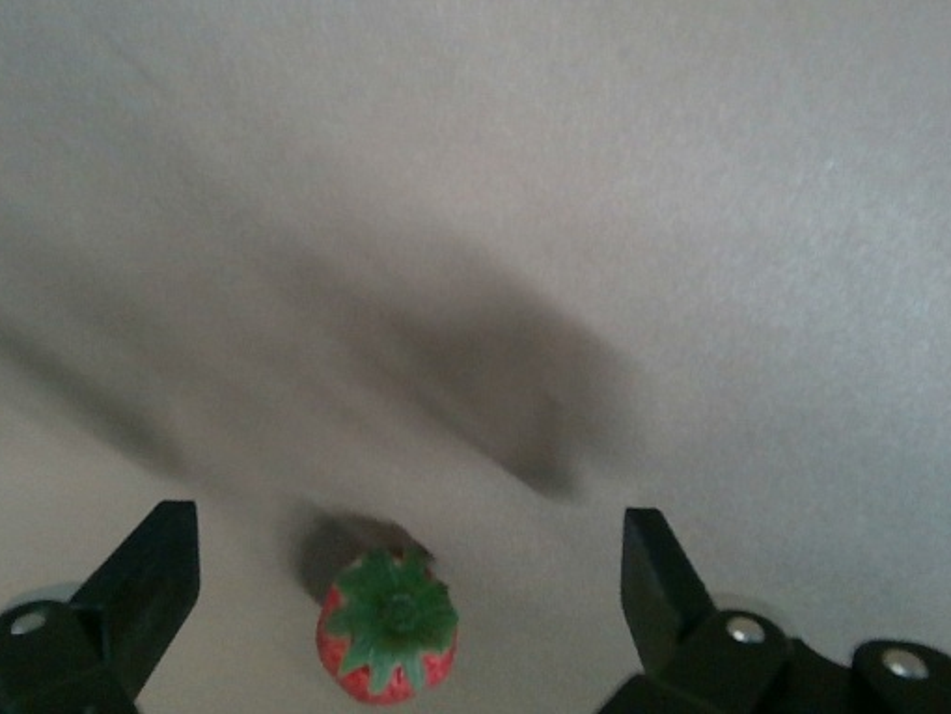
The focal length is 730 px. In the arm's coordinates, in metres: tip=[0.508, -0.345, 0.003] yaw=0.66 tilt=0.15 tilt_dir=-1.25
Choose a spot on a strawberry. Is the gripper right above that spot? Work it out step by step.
Strawberry: pixel (386, 634)
Going straight down, the gripper lands at: (415, 525)
Error right in the image ≈ -0.006 m
Error up in the image ≈ -0.017 m
Image right, in the arm's axes = (cos(yaw), sin(yaw)) = (cos(0.66), sin(0.66)) = (0.790, 0.613)
Image up, in the arm's axes = (-sin(yaw), cos(yaw)) = (-0.613, 0.790)
Move = error right × image right + error up × image up = -0.006 × (0.790, 0.613) + (-0.017) × (-0.613, 0.790) = (0.006, -0.017) m
Target = tip + move = (0.508, -0.345) + (0.006, -0.017) = (0.514, -0.362) m
Length of the move = √(0.006² + (-0.017)²) = 0.018 m
Lined up (within 0.02 m)? 0.018 < 0.02, so yes
